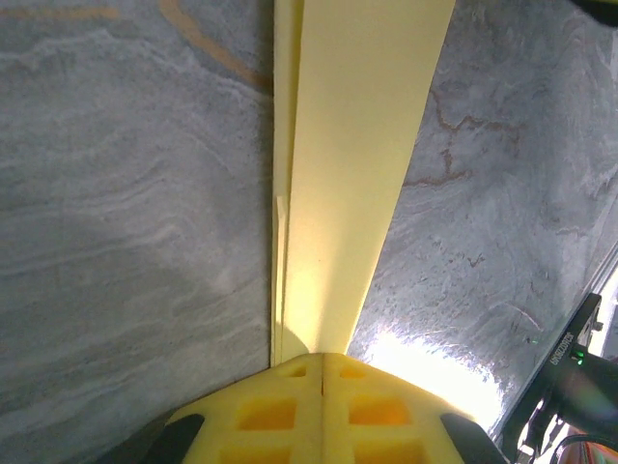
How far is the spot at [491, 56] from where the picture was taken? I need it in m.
0.115 meters
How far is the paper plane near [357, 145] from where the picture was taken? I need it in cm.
8.1 centimeters
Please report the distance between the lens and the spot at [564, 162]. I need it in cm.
19.7 centimeters
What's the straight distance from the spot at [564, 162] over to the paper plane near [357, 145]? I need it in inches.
6.7 inches
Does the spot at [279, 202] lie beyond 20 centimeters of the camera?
no
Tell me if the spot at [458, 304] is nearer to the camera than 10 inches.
yes
